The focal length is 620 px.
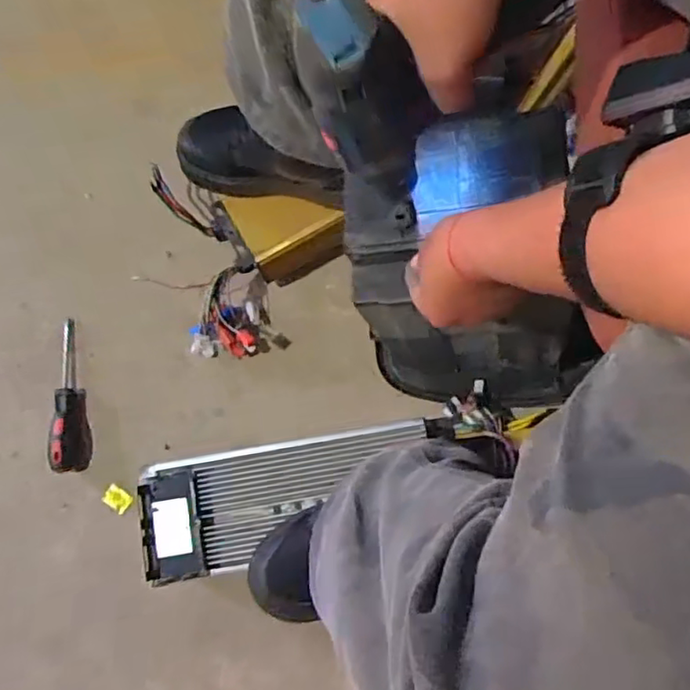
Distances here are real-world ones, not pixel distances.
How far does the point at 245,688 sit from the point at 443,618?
575mm

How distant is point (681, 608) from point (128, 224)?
2.699 feet

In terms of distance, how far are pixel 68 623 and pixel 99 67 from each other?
0.74m

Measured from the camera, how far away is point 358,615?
405 millimetres

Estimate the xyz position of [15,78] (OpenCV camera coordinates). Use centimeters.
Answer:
(-45.6, -36.8, 85.2)

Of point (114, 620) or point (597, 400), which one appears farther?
point (114, 620)

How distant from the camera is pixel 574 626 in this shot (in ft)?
0.61

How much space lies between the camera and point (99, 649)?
68.7 centimetres

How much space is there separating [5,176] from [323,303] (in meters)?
0.46

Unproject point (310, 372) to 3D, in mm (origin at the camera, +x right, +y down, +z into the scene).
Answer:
(-44, 36, 795)

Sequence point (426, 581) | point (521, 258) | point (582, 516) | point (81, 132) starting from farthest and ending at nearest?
point (81, 132) > point (521, 258) > point (426, 581) > point (582, 516)

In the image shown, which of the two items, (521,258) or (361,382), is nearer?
(521,258)

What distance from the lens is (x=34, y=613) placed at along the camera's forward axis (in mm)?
691

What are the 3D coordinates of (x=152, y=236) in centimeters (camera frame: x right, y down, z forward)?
(-26.7, -15.1, 85.4)

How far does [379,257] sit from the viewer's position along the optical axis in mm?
520

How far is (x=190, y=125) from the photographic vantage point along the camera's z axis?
0.75m

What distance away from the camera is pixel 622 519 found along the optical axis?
0.20 meters

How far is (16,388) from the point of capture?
77.7cm

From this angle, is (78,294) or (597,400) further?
(78,294)

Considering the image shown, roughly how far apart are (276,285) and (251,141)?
0.622ft

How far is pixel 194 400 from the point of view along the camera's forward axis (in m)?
0.77

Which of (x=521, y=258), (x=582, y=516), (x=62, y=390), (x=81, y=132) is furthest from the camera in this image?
(x=81, y=132)

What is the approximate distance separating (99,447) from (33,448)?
9.8cm
